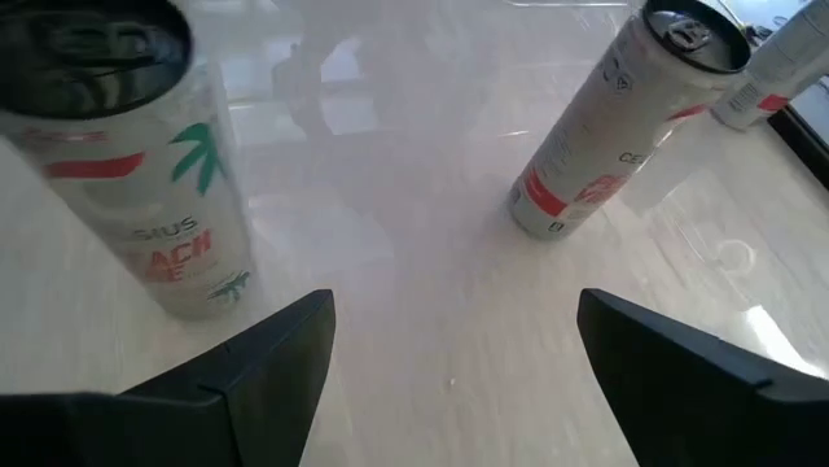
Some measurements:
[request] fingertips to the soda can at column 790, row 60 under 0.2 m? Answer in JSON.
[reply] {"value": false}
